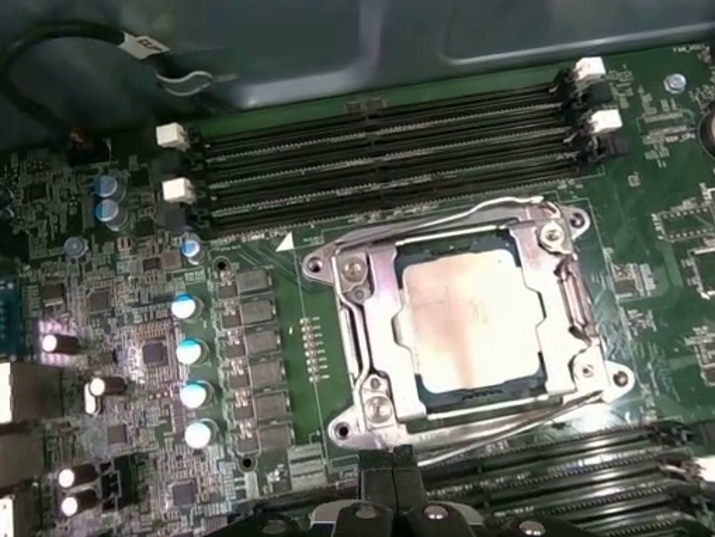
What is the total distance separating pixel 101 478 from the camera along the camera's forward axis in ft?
0.553

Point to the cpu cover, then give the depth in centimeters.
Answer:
(549, 308), 18.5 centimeters

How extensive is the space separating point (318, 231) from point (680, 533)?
149 millimetres

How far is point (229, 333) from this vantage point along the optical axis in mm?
188

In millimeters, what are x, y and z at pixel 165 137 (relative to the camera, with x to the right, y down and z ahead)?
(-64, -44, 183)

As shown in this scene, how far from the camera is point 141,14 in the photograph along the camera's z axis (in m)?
0.153

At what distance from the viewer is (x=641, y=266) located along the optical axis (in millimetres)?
195

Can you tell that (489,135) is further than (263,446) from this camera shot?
Yes

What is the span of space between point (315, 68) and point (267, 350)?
0.324ft

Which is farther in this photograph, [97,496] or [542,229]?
[542,229]

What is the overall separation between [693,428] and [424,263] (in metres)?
0.096

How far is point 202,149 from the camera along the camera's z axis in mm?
195

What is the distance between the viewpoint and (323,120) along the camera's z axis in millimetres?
201

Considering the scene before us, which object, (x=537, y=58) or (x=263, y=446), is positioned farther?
(x=537, y=58)

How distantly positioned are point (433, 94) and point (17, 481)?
186mm

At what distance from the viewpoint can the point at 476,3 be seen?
0.563 ft

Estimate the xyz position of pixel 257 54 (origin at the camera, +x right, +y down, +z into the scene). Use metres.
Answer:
(-0.033, -0.070, 0.181)

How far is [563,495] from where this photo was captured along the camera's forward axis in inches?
6.95
